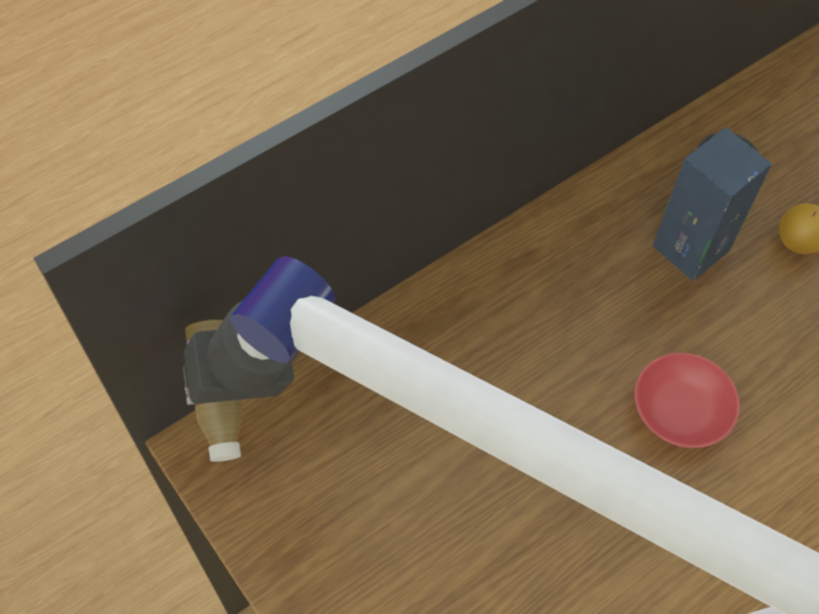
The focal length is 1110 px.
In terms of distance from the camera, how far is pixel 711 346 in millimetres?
1370

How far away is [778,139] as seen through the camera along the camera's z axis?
1528 millimetres

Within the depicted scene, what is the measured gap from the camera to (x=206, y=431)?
1106mm

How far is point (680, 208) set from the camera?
134.2cm

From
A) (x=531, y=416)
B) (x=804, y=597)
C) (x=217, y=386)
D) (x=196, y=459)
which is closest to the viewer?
(x=804, y=597)

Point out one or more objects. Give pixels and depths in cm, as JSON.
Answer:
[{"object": "box", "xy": [710, 202], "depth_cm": 128.8}]

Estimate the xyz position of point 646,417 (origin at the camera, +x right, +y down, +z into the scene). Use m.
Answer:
(0.278, 0.130, 1.305)

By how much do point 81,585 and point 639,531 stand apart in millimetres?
1554

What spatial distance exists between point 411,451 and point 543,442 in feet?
1.798

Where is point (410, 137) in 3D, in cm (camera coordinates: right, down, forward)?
(0.1, -17.8, 116.5)

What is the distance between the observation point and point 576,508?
4.158 feet

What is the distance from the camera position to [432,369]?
808 millimetres

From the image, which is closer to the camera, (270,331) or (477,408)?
(477,408)

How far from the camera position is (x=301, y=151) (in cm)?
106.1

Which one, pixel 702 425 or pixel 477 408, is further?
pixel 702 425

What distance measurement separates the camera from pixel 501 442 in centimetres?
77.8

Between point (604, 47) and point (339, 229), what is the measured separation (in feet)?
1.230

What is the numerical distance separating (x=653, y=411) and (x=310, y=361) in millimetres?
416
